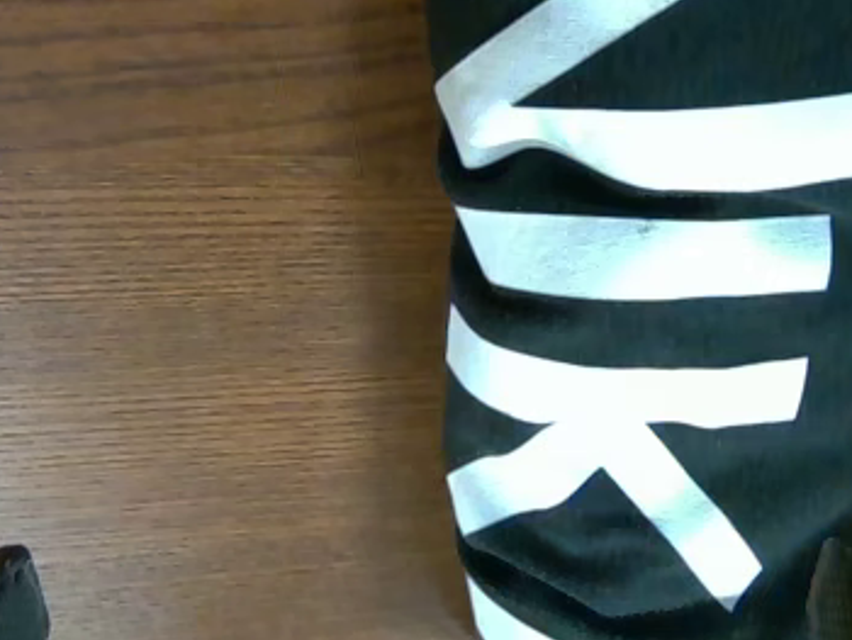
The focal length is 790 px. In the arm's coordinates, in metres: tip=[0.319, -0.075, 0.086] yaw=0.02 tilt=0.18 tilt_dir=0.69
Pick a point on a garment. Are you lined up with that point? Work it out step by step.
Garment: pixel (824, 83)
Going straight down, the gripper lands at: (372, 309)
Gap right in the image ≈ 0.070 m
Gap up in the image ≈ 0.055 m
Image right, in the arm's axes = (cos(yaw), sin(yaw)) = (cos(0.02), sin(0.02)) = (1.000, 0.020)
Image up, in the arm's axes = (-sin(yaw), cos(yaw)) = (-0.020, 1.000)
Move = gap right × image right + gap up × image up = 0.070 × (1.000, 0.020) + 0.055 × (-0.020, 1.000) = (0.069, 0.056) m
Target = tip + move = (0.319, -0.075) + (0.069, 0.056) = (0.388, -0.019) m
Length of the move = √(0.069² + 0.056²) = 0.089 m
Lined up (within 0.02 m)? 0.089 ≥ 0.02, so no
